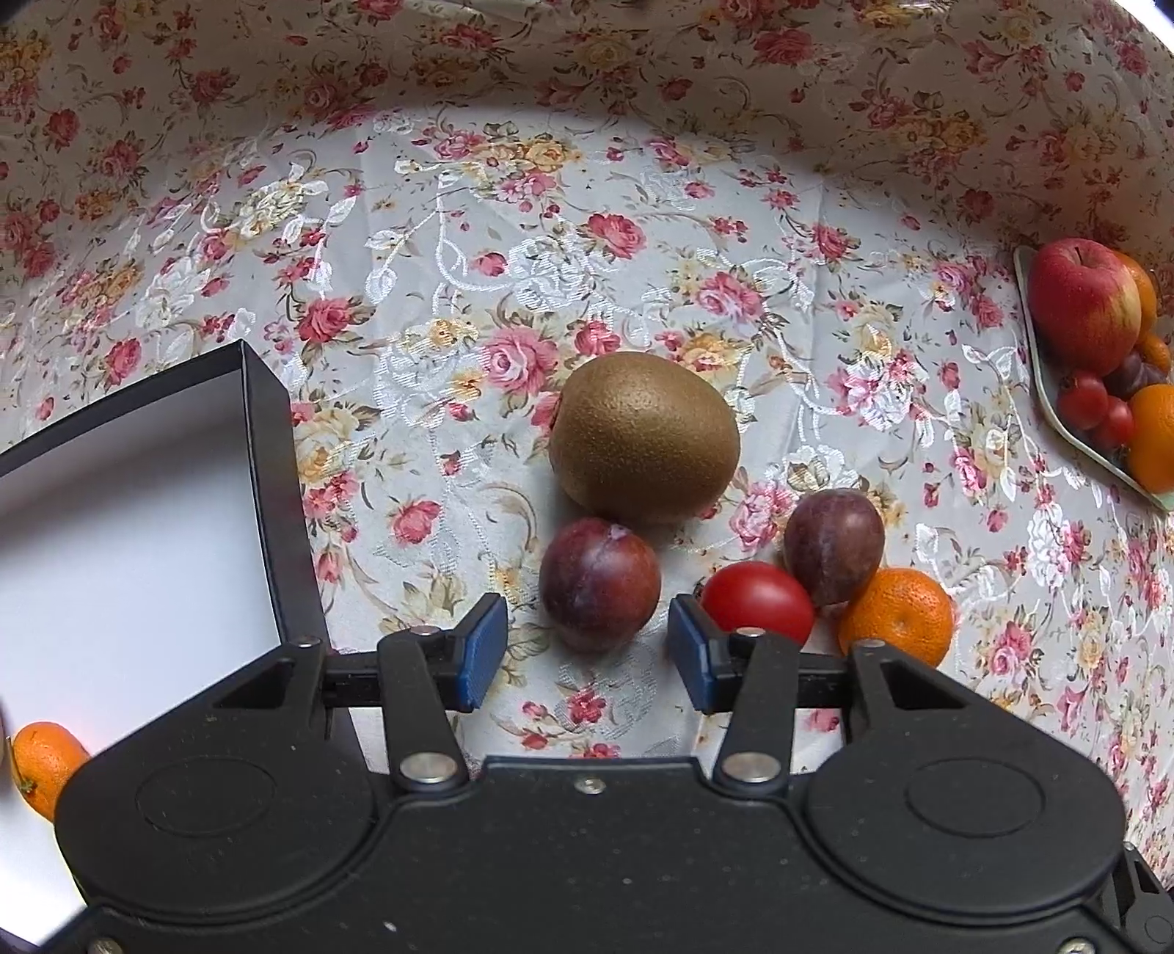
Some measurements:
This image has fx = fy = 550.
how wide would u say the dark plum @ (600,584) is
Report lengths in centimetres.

I'd say 3.3 centimetres.

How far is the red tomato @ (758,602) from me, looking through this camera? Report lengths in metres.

About 0.141 metres from the camera.

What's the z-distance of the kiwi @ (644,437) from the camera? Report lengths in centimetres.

14.2 centimetres, roughly.

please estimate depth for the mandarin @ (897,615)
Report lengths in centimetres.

I'd estimate 14.6 centimetres.

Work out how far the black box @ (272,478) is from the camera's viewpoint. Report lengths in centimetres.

The depth is 13.4 centimetres.

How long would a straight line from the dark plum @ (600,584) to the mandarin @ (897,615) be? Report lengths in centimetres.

That's roughly 9.3 centimetres.

